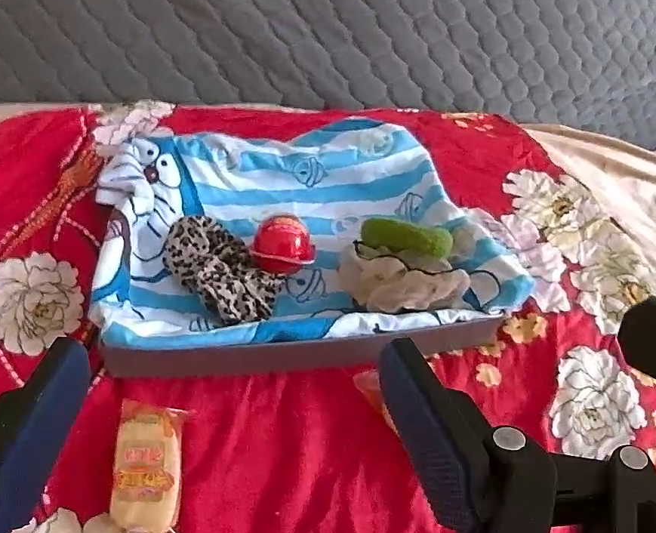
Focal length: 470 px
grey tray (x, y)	(291, 358)
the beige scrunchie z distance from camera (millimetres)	333
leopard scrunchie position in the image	(220, 266)
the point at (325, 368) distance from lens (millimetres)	333
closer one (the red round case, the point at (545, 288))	red round case
